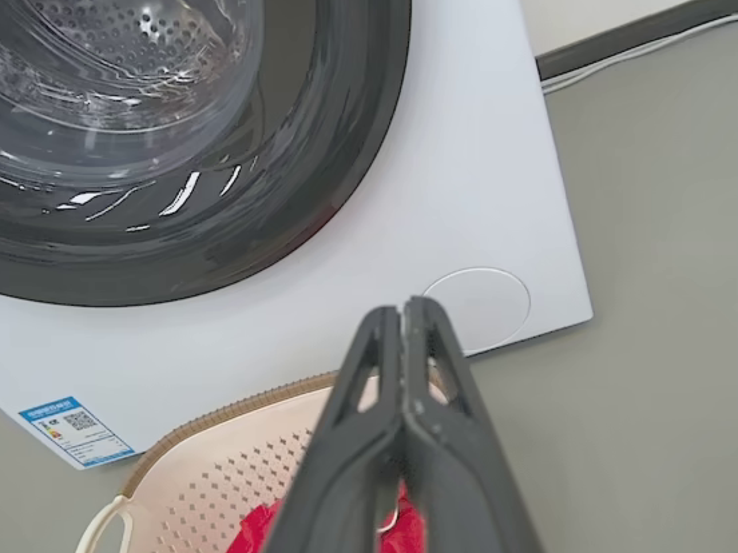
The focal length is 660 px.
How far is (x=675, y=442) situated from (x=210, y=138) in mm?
445

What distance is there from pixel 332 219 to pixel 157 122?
0.512 feet

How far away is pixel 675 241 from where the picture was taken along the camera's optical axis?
67.2 centimetres

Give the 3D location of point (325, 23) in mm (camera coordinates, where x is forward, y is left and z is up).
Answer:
(422, 29, 166)

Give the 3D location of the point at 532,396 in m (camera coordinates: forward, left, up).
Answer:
(0.628, -0.154, -0.112)

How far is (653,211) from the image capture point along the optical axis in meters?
0.711

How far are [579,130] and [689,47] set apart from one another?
0.206m

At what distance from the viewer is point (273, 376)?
2.255 feet

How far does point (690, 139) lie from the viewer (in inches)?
29.85

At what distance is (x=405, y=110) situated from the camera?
480 millimetres

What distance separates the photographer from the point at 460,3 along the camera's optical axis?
0.428 metres

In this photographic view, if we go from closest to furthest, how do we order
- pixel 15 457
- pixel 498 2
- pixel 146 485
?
1. pixel 498 2
2. pixel 146 485
3. pixel 15 457

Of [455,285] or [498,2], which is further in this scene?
[455,285]

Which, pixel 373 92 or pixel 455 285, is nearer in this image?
pixel 373 92

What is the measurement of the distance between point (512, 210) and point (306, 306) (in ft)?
0.683

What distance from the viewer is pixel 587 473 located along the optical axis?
560 millimetres

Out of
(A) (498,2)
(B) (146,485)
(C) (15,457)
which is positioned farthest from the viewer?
(C) (15,457)

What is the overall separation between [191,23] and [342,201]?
172mm

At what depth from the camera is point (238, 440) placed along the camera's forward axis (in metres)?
0.586

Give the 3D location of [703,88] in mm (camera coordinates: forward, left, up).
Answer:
(803, -426, 237)

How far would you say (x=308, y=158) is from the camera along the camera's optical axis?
0.488 metres

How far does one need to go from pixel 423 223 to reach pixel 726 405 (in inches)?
11.52

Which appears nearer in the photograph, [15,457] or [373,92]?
[373,92]
